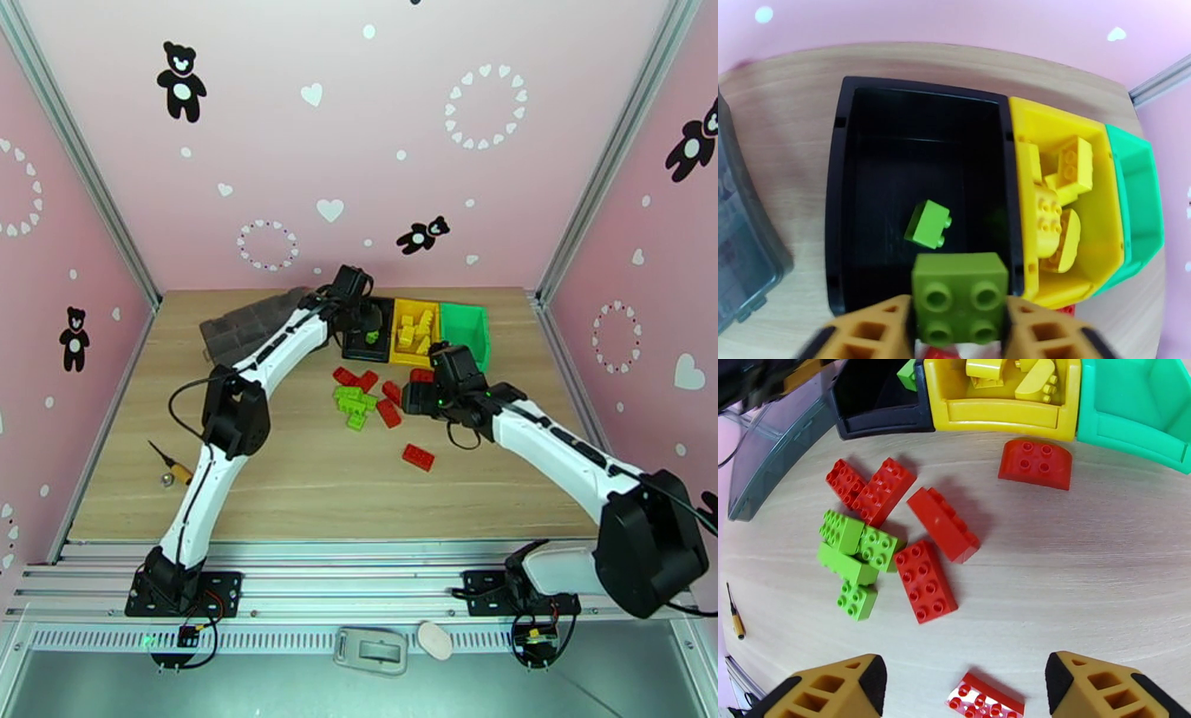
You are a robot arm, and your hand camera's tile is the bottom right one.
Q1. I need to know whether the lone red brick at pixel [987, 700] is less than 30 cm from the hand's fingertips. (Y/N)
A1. Y

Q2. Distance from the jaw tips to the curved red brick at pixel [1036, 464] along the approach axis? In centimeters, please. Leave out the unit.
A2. 13.7

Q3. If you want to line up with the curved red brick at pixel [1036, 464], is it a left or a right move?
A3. right

